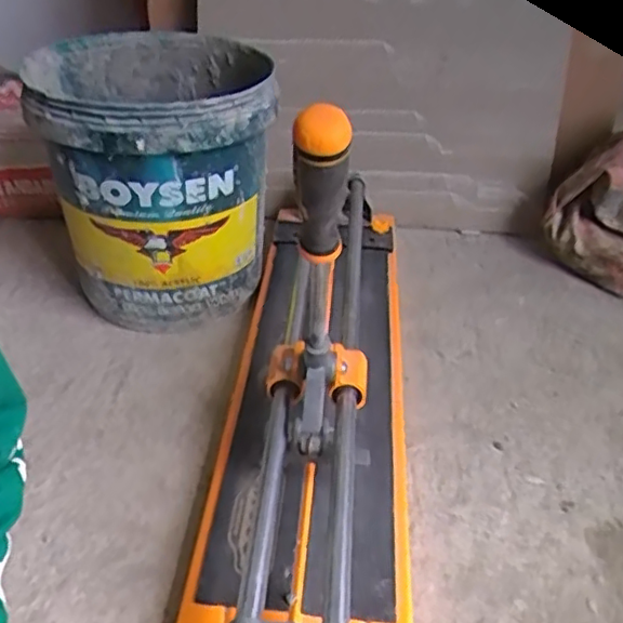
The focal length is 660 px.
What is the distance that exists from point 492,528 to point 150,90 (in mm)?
727

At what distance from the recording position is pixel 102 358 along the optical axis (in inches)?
33.51

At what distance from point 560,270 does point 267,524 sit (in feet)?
2.454

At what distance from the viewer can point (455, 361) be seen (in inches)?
34.45

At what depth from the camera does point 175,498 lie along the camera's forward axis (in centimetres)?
68.1

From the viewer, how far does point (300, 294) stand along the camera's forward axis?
0.800 m

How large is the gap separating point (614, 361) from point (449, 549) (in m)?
0.434

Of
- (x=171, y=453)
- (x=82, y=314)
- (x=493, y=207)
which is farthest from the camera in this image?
(x=493, y=207)

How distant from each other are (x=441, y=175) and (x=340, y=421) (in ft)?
1.939

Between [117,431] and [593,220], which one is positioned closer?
[117,431]

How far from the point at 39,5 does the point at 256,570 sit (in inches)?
51.41

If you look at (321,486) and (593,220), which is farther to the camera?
(593,220)

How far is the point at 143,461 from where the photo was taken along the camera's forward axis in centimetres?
72.3

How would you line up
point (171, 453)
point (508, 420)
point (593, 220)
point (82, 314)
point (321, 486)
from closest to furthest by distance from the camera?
1. point (321, 486)
2. point (171, 453)
3. point (508, 420)
4. point (82, 314)
5. point (593, 220)

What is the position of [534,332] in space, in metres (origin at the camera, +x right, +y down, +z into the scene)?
(0.328, 0.031, 0.973)

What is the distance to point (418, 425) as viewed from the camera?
770mm

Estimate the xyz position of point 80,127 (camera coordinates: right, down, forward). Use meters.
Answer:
(-0.242, -0.193, 0.694)

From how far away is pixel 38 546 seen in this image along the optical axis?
2.086 feet

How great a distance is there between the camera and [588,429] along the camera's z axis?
2.636ft

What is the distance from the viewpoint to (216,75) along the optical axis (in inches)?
35.47

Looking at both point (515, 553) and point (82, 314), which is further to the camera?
point (82, 314)

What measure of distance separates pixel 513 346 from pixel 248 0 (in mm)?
640

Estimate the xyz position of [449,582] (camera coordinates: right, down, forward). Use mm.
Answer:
(130, 255, 624)
